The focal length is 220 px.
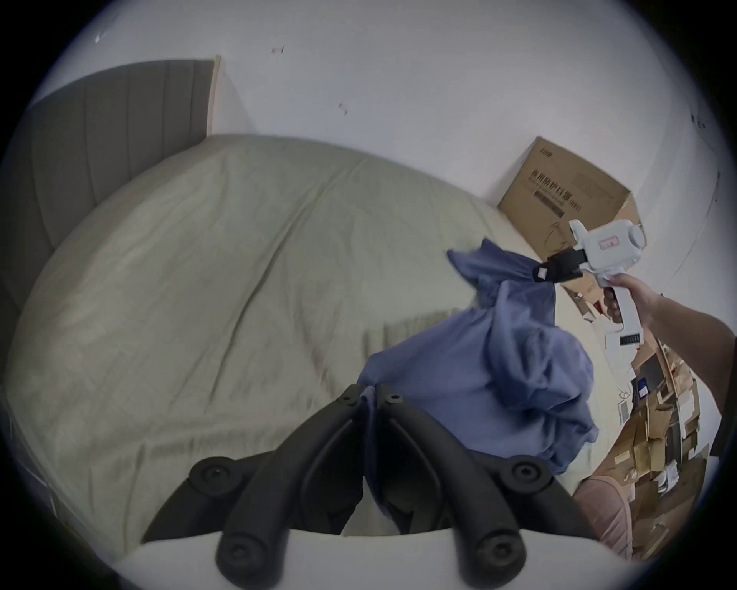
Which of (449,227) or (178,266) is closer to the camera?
(178,266)

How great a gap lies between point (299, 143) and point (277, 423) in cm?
92.2

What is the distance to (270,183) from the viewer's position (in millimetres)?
406

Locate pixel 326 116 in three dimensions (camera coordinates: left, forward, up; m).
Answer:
(0.177, 0.691, 0.737)

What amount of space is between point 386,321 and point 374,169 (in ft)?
2.129

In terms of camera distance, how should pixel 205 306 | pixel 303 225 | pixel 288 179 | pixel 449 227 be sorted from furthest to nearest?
pixel 449 227
pixel 288 179
pixel 303 225
pixel 205 306

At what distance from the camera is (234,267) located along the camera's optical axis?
0.242 metres

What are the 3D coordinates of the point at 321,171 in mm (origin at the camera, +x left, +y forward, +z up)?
(130, 534, 345)

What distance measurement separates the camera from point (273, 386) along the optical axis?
176 mm

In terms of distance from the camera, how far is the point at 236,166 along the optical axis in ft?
1.409

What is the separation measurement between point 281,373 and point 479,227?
2.387ft

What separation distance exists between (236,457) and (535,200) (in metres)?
1.269

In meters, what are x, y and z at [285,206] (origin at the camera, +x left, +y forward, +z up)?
(0.153, 0.362, 0.164)

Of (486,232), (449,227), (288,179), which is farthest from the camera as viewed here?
(486,232)

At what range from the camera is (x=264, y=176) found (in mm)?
424

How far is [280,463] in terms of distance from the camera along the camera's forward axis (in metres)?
0.049

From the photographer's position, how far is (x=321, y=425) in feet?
0.234

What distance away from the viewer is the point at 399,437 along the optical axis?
7.1 centimetres

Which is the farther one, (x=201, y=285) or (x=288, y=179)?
(x=288, y=179)

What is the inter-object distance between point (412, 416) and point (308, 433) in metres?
0.040

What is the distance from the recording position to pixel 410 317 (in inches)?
11.24

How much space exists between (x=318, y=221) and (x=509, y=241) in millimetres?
723

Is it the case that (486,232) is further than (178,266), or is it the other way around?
(486,232)
